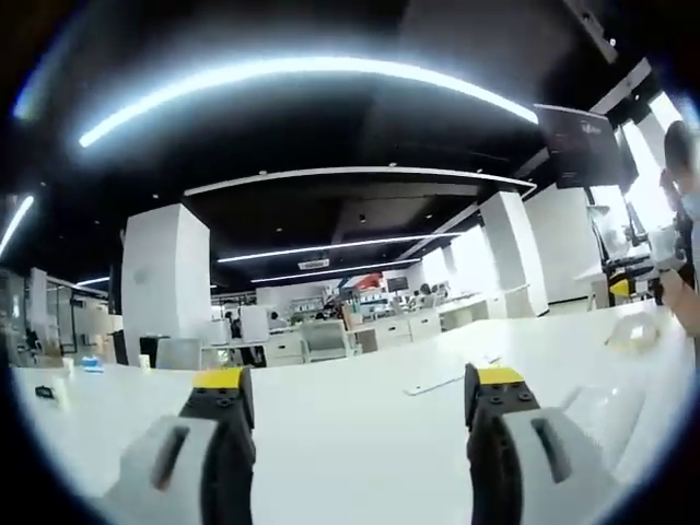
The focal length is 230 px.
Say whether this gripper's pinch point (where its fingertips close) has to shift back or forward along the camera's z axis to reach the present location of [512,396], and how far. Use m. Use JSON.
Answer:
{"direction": "back", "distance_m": 0.059}

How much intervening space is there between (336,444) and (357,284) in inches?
196.79

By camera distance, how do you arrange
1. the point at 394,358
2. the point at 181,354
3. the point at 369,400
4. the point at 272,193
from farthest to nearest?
the point at 272,193 > the point at 181,354 > the point at 394,358 > the point at 369,400

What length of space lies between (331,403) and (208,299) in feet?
10.673

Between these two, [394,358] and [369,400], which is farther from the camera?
[394,358]

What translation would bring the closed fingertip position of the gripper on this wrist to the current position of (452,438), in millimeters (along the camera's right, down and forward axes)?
(143, 208, 118)

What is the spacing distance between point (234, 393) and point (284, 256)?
5.355 meters

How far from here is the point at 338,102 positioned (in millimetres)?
1893

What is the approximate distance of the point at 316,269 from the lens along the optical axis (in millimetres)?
5268

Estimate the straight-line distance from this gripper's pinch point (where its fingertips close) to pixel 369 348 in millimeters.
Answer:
2565

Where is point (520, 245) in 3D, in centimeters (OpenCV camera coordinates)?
(302.0, -29.0, 348.2)

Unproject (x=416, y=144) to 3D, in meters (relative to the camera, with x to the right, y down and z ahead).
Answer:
(0.782, -1.525, 2.686)

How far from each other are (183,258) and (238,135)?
165.6cm

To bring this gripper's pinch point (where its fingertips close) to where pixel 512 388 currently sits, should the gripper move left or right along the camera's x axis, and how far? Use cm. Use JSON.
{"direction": "right", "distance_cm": 6.9}

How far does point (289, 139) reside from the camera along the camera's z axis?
7.298ft

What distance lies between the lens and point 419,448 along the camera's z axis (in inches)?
9.39

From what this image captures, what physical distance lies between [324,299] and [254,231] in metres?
2.245

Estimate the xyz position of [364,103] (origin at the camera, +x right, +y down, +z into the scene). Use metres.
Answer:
(0.084, -1.610, 1.958)

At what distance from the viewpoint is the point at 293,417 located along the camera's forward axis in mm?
411

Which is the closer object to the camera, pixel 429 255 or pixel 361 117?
pixel 361 117

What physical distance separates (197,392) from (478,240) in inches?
223.89

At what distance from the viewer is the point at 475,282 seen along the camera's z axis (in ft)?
16.434

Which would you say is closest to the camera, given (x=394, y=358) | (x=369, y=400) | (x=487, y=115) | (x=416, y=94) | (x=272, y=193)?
(x=369, y=400)

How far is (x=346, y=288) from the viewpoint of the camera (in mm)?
5271

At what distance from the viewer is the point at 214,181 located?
243.2cm

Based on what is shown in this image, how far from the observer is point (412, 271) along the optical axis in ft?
17.929

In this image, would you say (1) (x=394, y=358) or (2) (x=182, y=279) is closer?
(1) (x=394, y=358)
